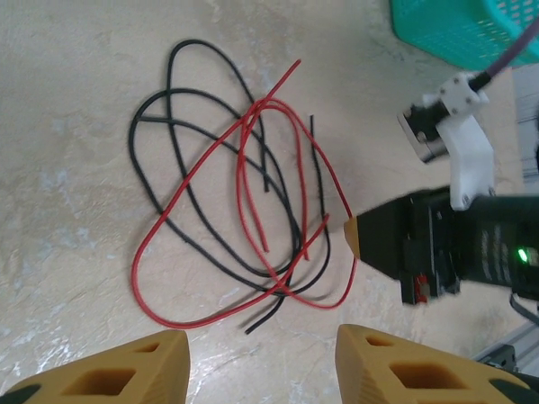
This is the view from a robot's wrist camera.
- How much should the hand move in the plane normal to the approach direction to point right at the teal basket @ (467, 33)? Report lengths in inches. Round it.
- Just 9in right and 3in up.
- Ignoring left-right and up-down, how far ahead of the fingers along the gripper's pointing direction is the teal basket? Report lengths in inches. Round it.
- Looks like 13in.
